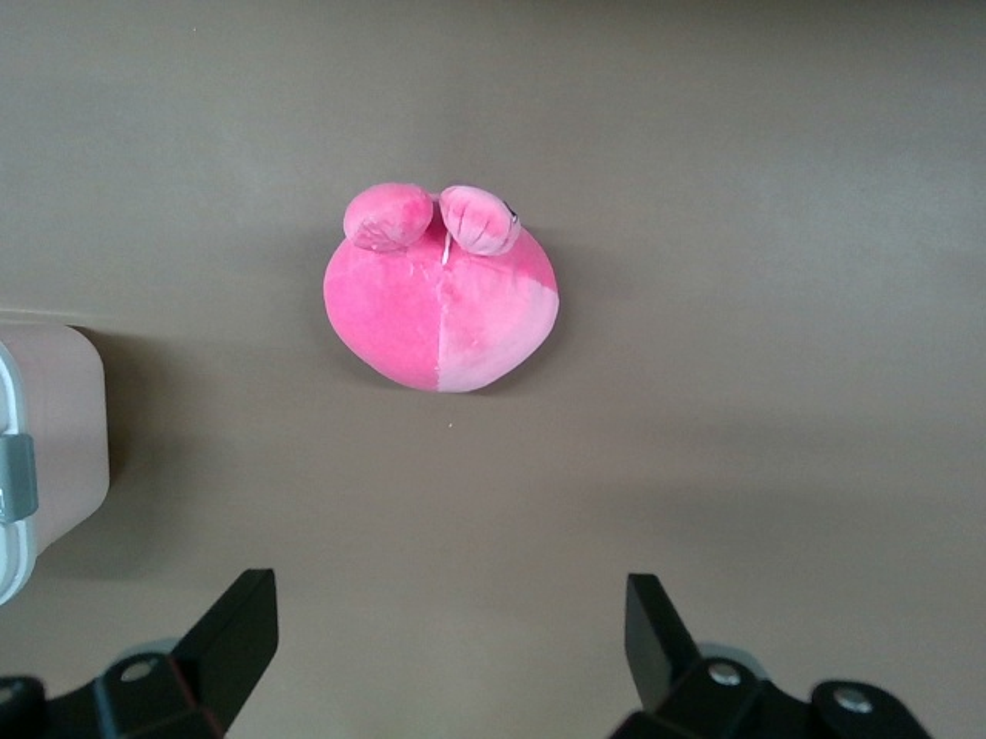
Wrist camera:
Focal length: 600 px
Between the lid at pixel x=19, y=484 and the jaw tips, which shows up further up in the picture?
the lid at pixel x=19, y=484
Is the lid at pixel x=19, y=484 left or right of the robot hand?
left
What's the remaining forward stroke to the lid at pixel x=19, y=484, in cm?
around 27.5 cm
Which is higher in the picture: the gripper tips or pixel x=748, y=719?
the gripper tips
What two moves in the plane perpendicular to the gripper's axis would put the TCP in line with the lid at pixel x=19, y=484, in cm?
left by 34.2 cm; down by 5.6 cm
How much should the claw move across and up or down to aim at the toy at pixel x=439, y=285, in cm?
left by 2.6 cm; up by 9.0 cm
